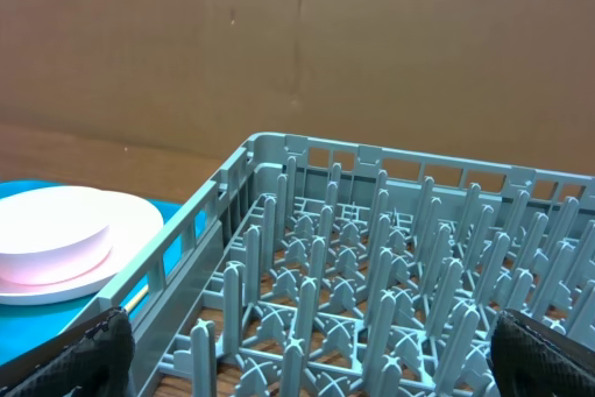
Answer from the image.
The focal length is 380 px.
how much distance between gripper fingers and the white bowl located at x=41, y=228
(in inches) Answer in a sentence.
I'd put it at 13.3 inches.
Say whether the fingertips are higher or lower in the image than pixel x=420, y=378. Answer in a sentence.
The fingertips are higher in the image.
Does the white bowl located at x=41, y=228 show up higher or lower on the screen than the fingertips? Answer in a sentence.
In the 2D image, the white bowl located at x=41, y=228 appears higher than the fingertips.
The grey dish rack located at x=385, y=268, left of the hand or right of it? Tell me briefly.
The grey dish rack? right.
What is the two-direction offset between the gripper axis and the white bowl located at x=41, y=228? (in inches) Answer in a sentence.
To line the gripper up with the white bowl located at x=41, y=228 in its own frame, it should move 9.5 inches left and 3.9 inches down.
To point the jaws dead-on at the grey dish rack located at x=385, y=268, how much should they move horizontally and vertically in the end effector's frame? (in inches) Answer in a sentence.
The gripper should go 2.2 inches right and 4.1 inches down.
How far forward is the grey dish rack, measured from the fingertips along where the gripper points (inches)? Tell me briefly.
Approximately 6.6 inches.
